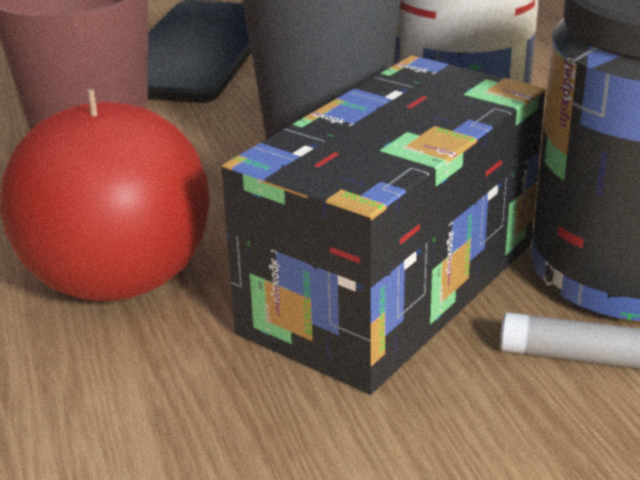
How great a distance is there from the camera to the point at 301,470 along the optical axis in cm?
34.9

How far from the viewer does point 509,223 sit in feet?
1.431

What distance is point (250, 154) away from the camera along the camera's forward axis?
0.380 metres

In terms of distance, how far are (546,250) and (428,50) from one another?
5.56 inches

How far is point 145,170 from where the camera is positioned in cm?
39.6

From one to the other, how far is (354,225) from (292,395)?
0.073 m

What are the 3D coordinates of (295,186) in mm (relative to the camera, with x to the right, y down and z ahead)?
(-8, -18, 358)

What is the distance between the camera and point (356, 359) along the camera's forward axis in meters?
0.376

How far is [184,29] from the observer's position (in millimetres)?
684

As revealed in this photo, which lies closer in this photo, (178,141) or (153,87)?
(178,141)

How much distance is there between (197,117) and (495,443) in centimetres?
29.7

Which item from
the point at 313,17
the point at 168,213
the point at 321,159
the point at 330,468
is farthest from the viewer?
the point at 313,17

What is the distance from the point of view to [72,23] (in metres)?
0.461

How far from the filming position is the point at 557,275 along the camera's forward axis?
41.9 cm

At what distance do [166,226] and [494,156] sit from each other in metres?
0.128

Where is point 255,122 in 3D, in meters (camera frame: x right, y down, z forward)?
(-0.035, -0.065, 0.580)

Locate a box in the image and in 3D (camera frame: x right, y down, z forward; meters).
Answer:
[381,216], at (0.020, -0.008, 0.346)

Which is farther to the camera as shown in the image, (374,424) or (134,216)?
(134,216)
